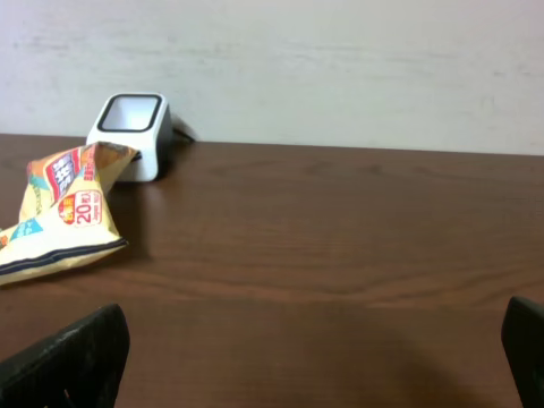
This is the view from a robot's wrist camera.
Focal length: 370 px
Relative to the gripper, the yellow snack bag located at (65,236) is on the left.
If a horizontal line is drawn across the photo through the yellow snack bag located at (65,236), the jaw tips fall below it.
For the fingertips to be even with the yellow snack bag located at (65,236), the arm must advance 191 millimeters.
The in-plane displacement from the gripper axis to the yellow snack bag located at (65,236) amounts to 204 millimeters to the left and 80 millimeters down.
